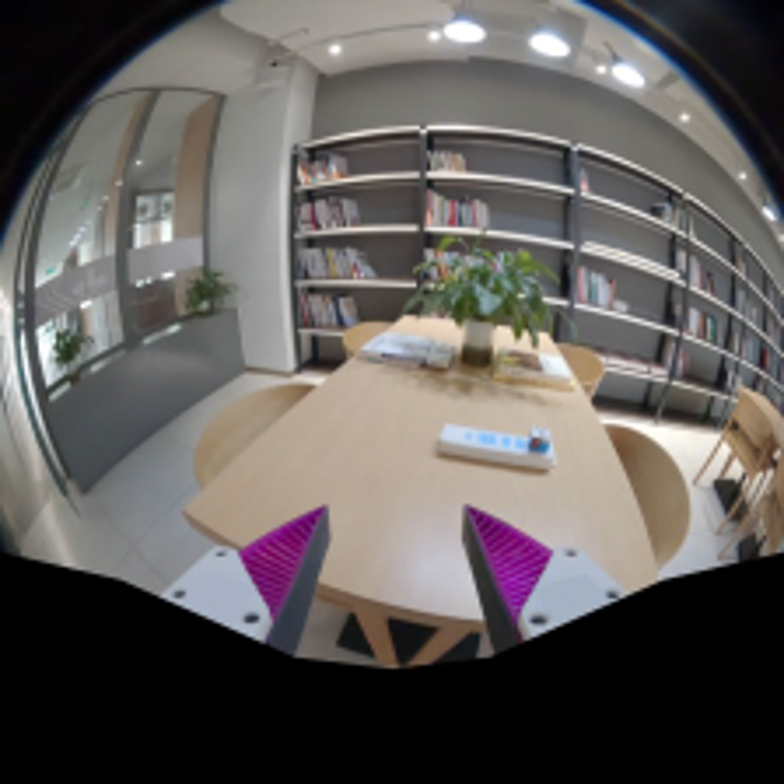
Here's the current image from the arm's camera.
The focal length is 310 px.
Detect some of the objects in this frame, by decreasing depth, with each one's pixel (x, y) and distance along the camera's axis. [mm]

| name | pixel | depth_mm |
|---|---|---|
| green potted plant | [208, 288] | 2181 |
| wooden chair | [355, 337] | 1192 |
| wooden chair | [586, 365] | 1085 |
| book | [509, 365] | 755 |
| green potted plant | [481, 288] | 659 |
| wooden chair | [236, 428] | 634 |
| white power strip | [463, 442] | 474 |

